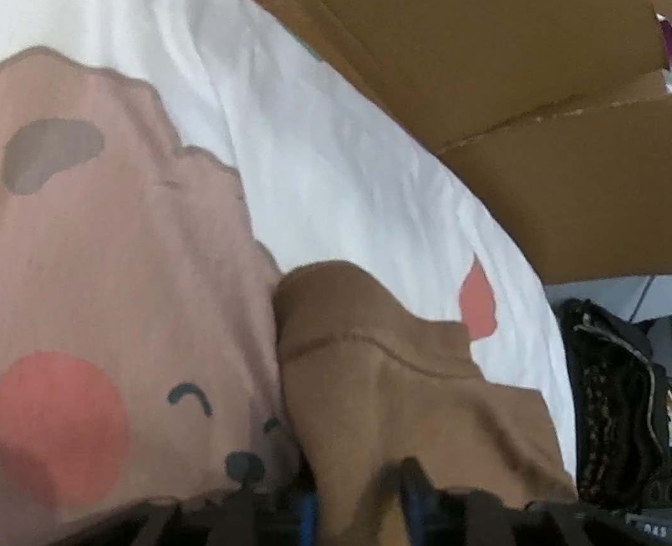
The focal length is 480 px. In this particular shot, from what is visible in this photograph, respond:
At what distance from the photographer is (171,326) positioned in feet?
0.39

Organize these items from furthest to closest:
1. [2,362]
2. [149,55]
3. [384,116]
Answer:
[384,116] > [149,55] > [2,362]

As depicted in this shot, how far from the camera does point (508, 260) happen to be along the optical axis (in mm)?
374

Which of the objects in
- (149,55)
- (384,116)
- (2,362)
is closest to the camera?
(2,362)

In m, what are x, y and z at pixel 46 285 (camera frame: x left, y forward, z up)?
(0.067, 0.094, 0.000)

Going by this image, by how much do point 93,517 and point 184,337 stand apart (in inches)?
2.08

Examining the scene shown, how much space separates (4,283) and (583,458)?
1.589ft

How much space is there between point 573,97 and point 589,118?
2.0 centimetres

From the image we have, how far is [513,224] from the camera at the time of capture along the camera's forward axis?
402 millimetres

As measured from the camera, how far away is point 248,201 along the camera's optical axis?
162 millimetres

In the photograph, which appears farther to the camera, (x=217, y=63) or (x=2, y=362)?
(x=217, y=63)

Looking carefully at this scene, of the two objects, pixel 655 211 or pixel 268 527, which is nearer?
pixel 268 527

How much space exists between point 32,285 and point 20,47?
75 millimetres

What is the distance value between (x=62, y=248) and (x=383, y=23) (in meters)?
0.24

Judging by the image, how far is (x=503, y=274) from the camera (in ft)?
1.18

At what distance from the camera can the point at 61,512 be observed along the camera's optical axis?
0.08m

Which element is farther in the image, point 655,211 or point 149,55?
point 655,211

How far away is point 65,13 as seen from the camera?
0.12 meters

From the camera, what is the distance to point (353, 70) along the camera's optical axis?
29.6cm

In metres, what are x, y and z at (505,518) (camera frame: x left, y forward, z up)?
(-0.034, 0.081, -0.049)

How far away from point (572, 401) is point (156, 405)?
1.397 ft

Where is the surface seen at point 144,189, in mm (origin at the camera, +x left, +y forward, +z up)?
(54, 124, 25)

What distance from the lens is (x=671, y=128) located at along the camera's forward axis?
0.26m
